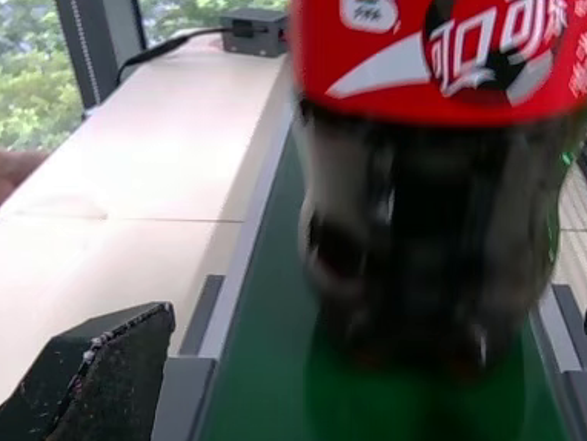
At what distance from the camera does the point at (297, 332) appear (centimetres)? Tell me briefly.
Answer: The point at (297, 332) appears at a camera distance of 16.1 centimetres.
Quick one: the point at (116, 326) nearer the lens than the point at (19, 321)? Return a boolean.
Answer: true
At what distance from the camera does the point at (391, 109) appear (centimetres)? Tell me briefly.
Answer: The distance between the lens and the point at (391, 109) is 10.9 centimetres.
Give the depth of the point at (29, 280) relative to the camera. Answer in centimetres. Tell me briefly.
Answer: Along the camera's viewing axis, the point at (29, 280) is 30.9 centimetres out.
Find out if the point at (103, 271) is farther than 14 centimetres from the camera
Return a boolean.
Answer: true
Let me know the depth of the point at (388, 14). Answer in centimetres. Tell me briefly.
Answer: The point at (388, 14) has a depth from the camera of 10.1 centimetres.
